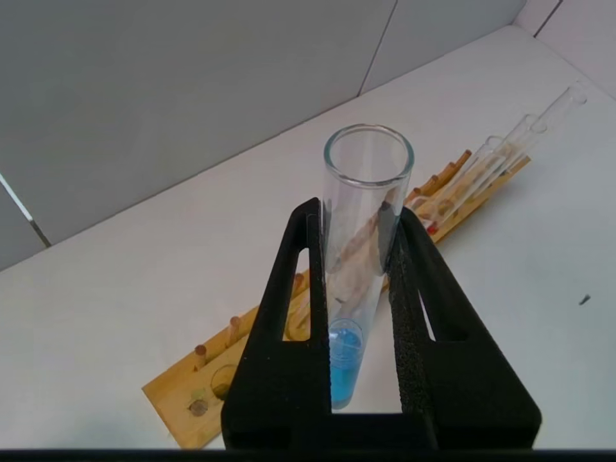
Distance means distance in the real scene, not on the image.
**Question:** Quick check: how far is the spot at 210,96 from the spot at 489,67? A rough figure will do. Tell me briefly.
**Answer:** Around 50 cm.

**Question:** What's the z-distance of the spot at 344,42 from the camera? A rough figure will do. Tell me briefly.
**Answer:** Close to 44 cm.

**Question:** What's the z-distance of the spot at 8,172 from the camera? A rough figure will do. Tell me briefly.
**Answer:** It's roughly 29 cm from the lens.

